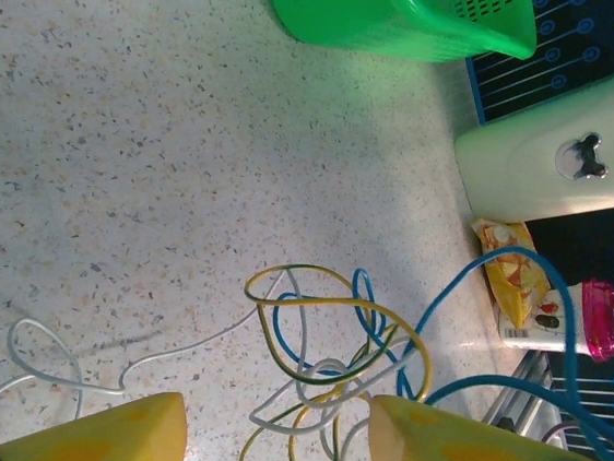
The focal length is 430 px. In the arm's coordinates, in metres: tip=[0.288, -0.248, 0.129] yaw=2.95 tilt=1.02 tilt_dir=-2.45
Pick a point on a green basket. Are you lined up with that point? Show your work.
Green basket: at (425, 30)
Spot straight below the gripper: (73, 392)
Offset right in the image ≈ 0.144 m
Offset up in the image ≈ 0.207 m
Image right, in the arm's axes = (cos(yaw), sin(yaw)) = (cos(2.95), sin(2.95)) = (-0.982, 0.190)
Image up, in the arm's axes = (-sin(yaw), cos(yaw)) = (-0.190, -0.982)
Move = offset right × image right + offset up × image up = 0.144 × (-0.982, 0.190) + 0.207 × (-0.190, -0.982) = (-0.181, -0.176) m
Target = tip + move = (0.288, -0.248) + (-0.181, -0.176) = (0.107, -0.424) m
Distance to move = √((-0.181)² + (-0.176)²) = 0.252 m
Lined up (within 0.02 m)? 0.252 ≥ 0.02, so no
